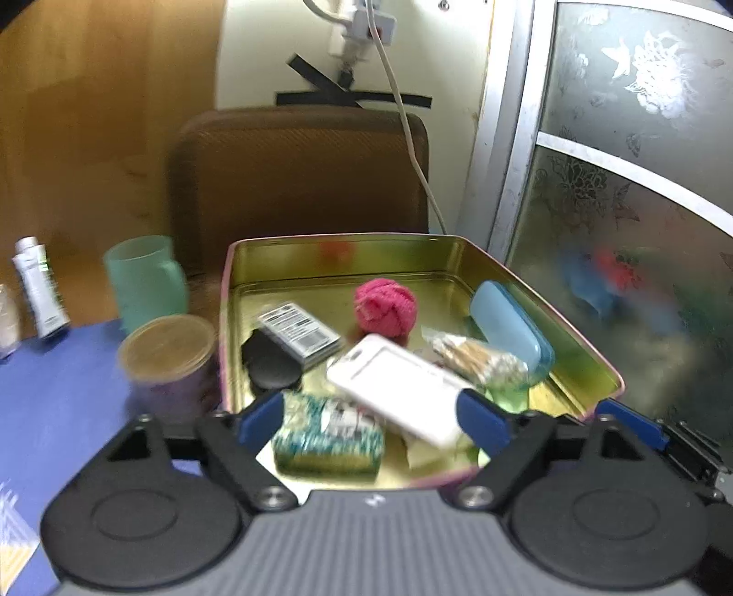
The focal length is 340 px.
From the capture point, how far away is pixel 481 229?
576 millimetres

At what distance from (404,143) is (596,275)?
1.092 feet

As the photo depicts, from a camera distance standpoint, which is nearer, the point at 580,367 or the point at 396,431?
the point at 396,431

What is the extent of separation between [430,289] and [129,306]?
0.365 metres

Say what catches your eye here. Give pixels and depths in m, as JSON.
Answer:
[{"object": "tin", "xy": [572, 330], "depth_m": 0.284}, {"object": "white card holder", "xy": [393, 390], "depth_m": 0.245}]

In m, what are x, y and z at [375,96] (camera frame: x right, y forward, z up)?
(0.001, 0.396, 0.294)

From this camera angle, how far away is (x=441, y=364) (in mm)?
285

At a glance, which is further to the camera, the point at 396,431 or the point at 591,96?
the point at 591,96

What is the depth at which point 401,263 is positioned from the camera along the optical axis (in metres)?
0.445

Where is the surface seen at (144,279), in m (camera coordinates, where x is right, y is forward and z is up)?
(-0.233, 0.287, 0.034)

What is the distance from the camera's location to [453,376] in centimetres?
26.8

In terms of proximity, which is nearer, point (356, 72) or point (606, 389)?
point (606, 389)

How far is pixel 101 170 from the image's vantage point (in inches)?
11.23

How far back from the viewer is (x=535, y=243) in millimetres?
512

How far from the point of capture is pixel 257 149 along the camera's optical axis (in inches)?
13.75

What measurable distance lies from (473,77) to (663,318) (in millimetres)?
458

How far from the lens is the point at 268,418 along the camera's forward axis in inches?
4.79

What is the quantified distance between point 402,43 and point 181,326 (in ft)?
1.482
